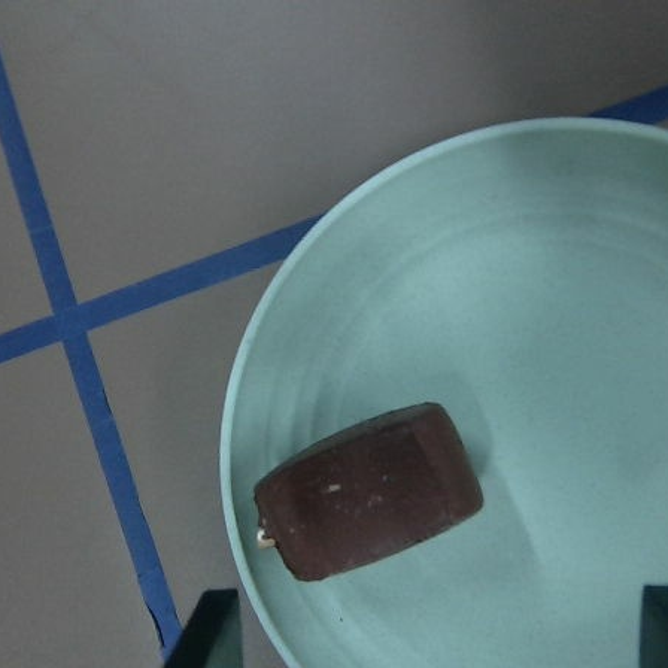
Input: From the wrist camera view, how far is the reddish-brown bun from the fingertips?
Output: The gap is 1.5 inches.
